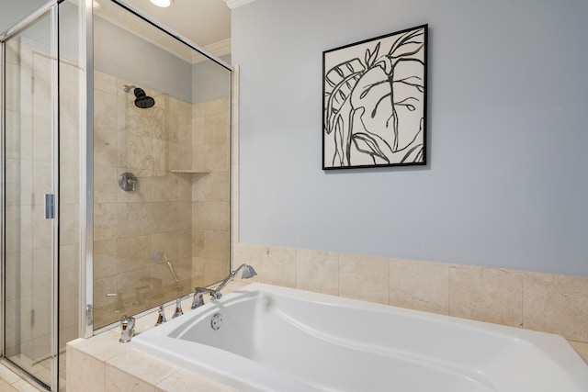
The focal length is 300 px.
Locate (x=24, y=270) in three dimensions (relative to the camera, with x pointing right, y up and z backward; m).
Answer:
(-1.52, -0.42, -1.67)

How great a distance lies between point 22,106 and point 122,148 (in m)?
0.62

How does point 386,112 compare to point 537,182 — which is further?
point 386,112

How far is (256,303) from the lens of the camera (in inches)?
70.5

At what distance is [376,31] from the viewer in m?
1.64

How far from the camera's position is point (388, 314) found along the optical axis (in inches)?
58.5

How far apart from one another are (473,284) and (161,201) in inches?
71.5

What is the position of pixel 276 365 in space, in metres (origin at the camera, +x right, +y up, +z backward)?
(-0.10, -0.91, -1.59)

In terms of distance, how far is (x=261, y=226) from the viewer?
204 centimetres

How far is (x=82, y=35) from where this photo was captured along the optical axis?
1362 millimetres

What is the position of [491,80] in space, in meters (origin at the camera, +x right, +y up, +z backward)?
(0.92, 0.54, -1.39)

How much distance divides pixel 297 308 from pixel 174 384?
0.83 meters

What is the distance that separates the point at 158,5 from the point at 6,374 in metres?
2.52

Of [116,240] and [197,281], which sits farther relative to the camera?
[197,281]

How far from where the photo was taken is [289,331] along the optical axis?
168 cm

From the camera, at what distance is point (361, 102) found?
1.66 m

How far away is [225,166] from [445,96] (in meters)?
1.45

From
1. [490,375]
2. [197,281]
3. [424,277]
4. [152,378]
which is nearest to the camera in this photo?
[152,378]

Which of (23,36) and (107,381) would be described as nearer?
(107,381)

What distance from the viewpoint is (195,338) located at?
1412 mm

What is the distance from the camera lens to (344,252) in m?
1.76

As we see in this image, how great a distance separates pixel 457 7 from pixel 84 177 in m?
1.95

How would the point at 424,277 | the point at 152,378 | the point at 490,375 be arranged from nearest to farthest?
the point at 152,378 → the point at 490,375 → the point at 424,277
